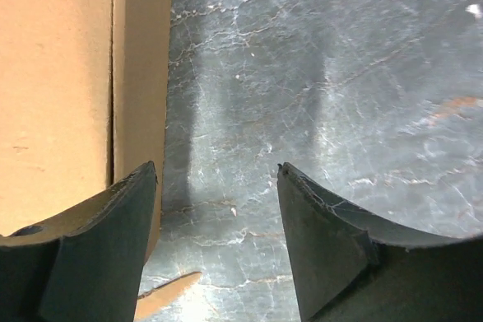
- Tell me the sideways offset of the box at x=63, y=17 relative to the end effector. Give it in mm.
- Left 65 millimeters
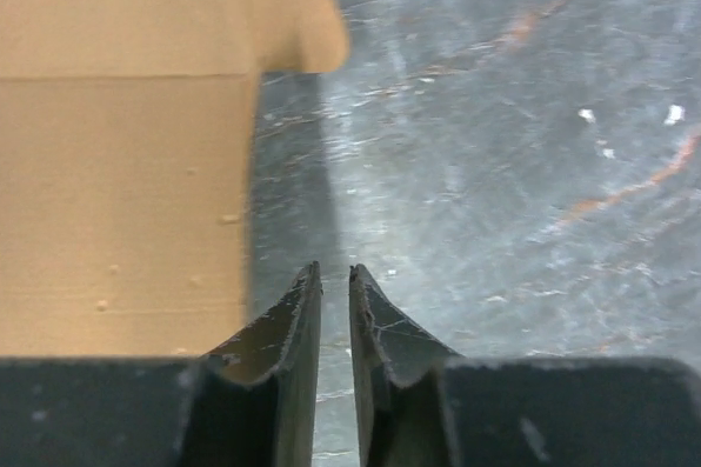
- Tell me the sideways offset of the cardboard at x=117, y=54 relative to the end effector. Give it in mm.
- Left 103 millimeters
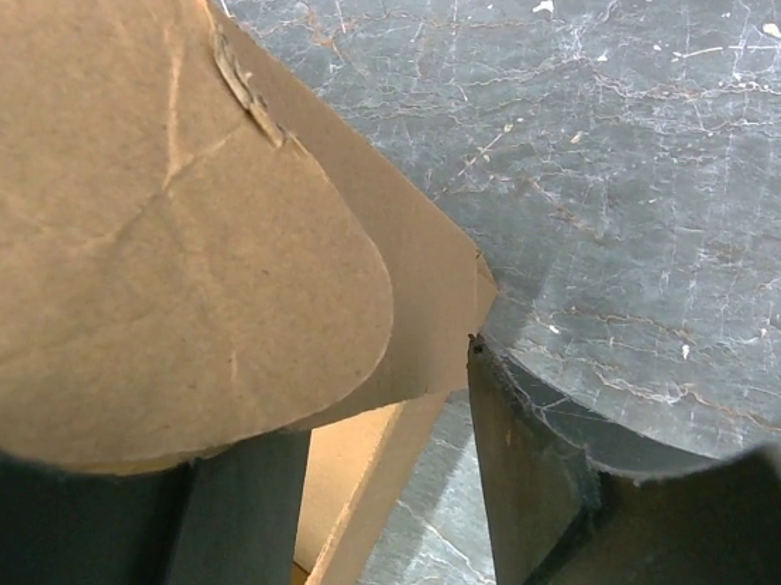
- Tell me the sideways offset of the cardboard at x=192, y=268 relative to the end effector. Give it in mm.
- Left 22 millimeters
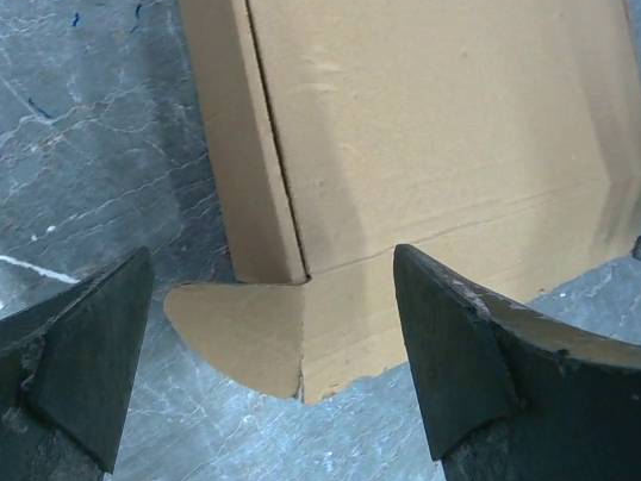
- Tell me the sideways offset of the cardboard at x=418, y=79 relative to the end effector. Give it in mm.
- Right 65 millimeters
